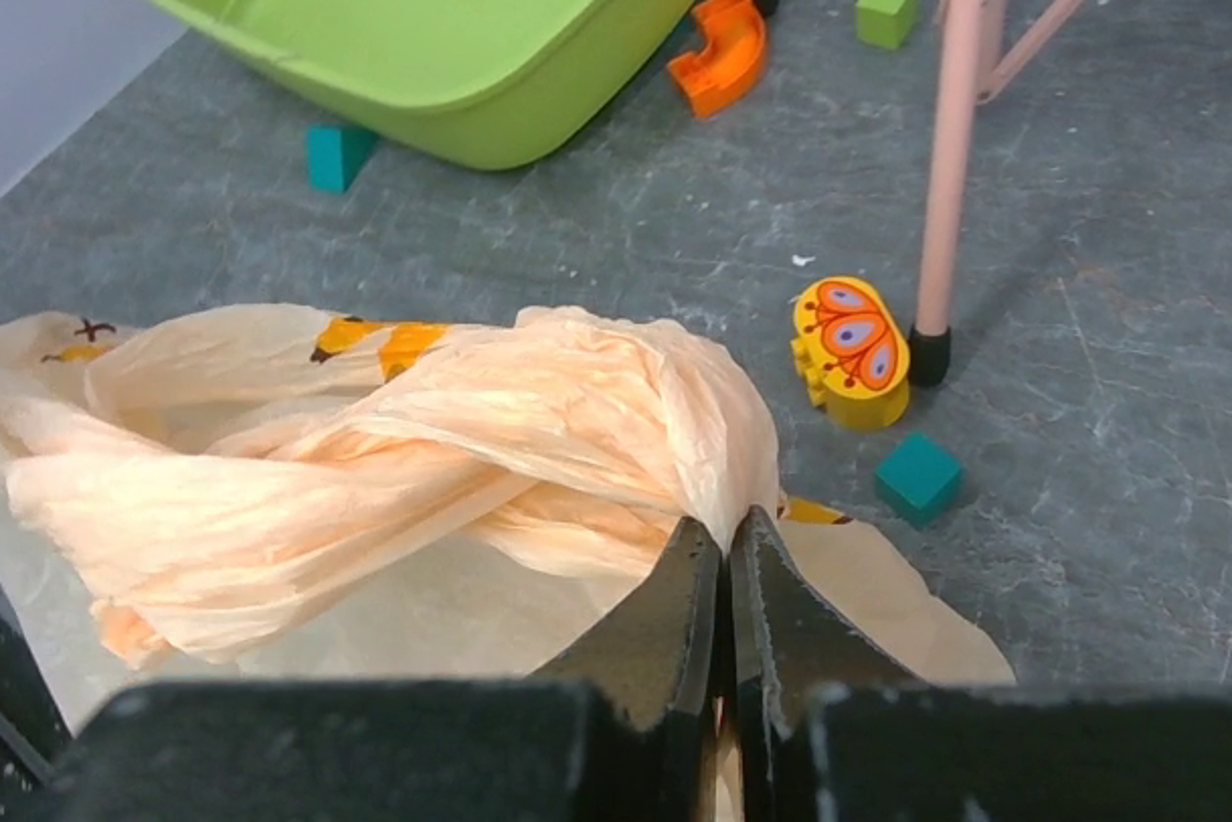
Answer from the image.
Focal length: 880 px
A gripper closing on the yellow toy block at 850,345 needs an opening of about 1.8 inches.
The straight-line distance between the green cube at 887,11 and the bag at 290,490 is 16.8 inches.
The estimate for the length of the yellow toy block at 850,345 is 2.7 inches.
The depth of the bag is 5.6 inches.
